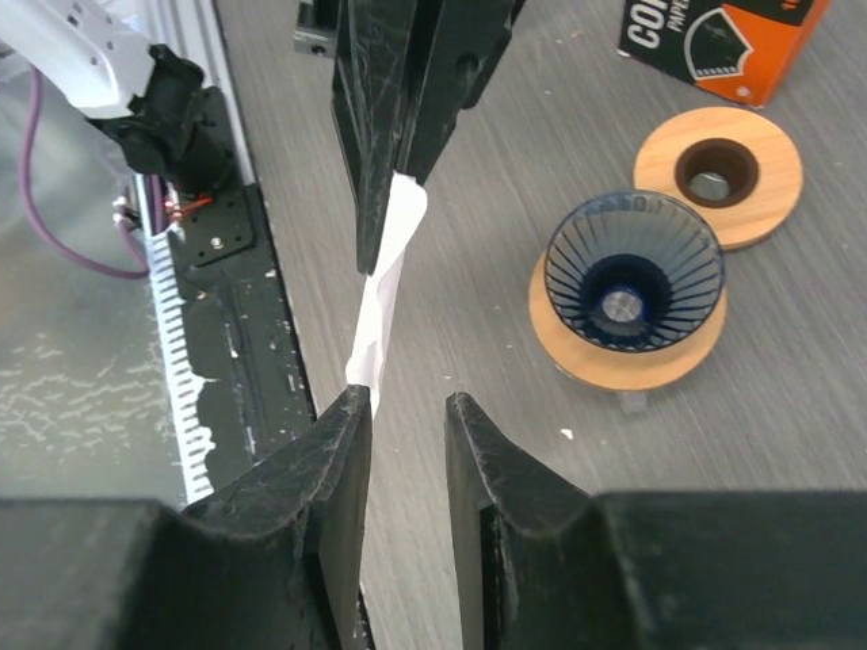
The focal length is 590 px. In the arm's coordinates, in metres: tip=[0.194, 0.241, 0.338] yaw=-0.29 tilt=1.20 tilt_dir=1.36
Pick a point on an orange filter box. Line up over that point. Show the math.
Orange filter box: at (726, 44)
Spot straight below the gripper: (500, 484)
Gap right in the picture: about 0.194 m
Gap up in the picture: about 0.317 m
Picture right, in the arm's axes = (cos(yaw), sin(yaw)) = (cos(-0.29), sin(-0.29)) = (0.958, -0.286)
Picture up, in the arm's axes = (-sin(yaw), cos(yaw)) = (0.286, 0.958)
Move = gap right * picture right + gap up * picture up = 0.194 * (0.958, -0.286) + 0.317 * (0.286, 0.958) = (0.277, 0.248) m
Goal = tip + move = (0.194, 0.241) + (0.277, 0.248) = (0.471, 0.489) m
Length of the move = sqrt(0.277^2 + 0.248^2) = 0.372 m
Lined up before the move (within 0.02 m)? 0.372 >= 0.02, so no
